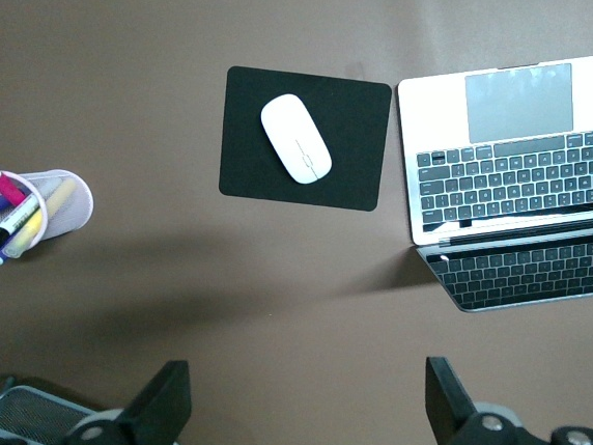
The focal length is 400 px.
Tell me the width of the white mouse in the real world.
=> 5.7 centimetres
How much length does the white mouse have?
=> 11.0 centimetres
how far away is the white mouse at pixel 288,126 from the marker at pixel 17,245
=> 31.2 centimetres
